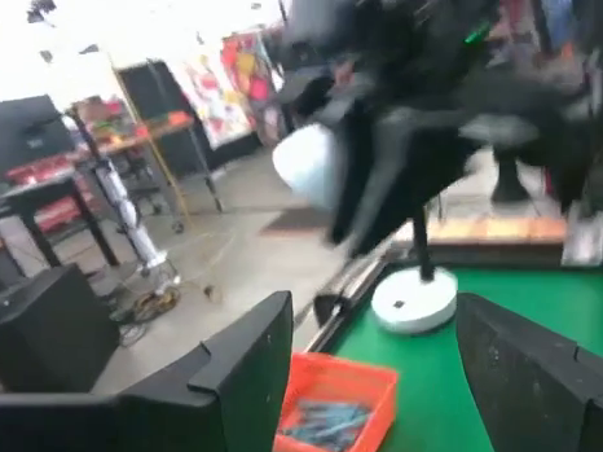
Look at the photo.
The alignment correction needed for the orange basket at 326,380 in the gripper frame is 2 cm left and 28 cm down.
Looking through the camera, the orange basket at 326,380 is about 50 cm away.
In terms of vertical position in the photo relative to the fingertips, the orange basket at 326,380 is further down.
